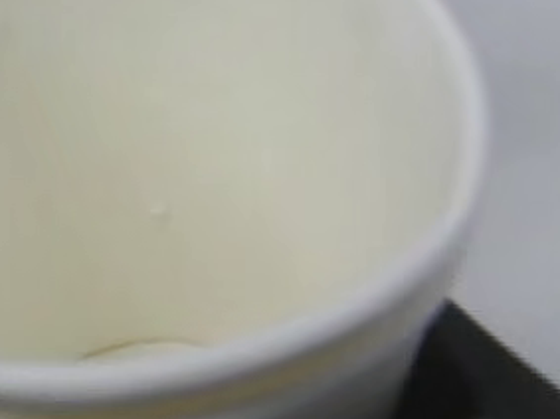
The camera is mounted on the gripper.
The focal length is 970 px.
[request] Give the pixel coordinates of the cup.
[reply] (151, 168)
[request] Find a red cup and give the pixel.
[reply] not visible
